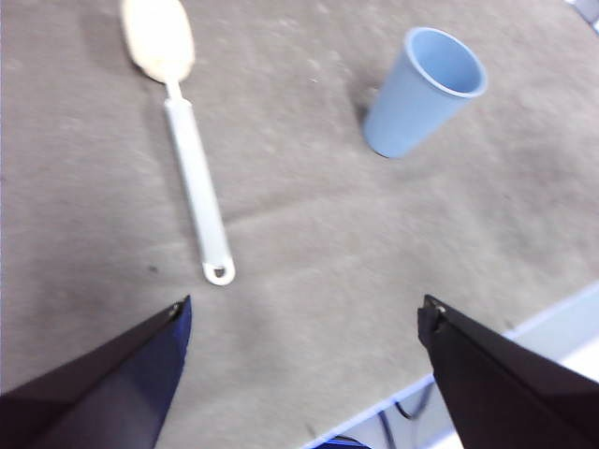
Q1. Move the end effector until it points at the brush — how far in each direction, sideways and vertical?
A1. 9.5 cm left and 1.5 cm up.

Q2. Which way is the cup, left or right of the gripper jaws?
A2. Confirmed: right.

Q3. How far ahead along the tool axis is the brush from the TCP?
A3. 23.2 cm.

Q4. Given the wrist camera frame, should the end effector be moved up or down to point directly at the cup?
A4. Head up to aim at the cup.

